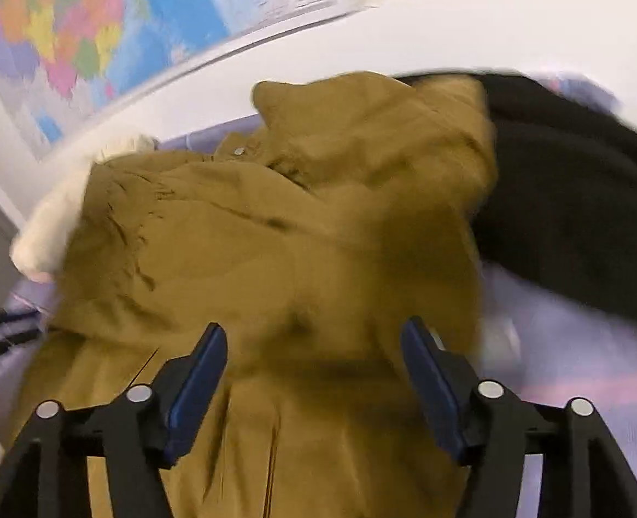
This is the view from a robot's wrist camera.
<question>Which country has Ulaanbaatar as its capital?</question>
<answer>Mongolia</answer>
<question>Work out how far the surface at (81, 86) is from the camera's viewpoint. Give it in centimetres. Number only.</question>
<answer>45.2</answer>
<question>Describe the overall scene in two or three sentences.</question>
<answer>A crumpled brown garment lies on a pale purple fabric surface, with a black cloth item to its right and something cream and fluffy to its left. Two dark gripper fingers with blue pads reach in from the bottom of the view. A colourful map hangs on the white wall behind.</answer>
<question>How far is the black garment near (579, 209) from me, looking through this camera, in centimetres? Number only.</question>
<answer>16.0</answer>
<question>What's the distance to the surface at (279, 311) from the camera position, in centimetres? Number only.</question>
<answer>20.1</answer>
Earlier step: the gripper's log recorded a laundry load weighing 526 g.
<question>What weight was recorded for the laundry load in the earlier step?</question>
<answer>The recorded weight of the laundry load was 526 g.</answer>
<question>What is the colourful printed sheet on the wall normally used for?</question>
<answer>It is a map, normally used for looking up where places are.</answer>
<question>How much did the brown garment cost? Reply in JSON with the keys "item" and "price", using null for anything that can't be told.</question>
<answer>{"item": "brown garment", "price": null}</answer>
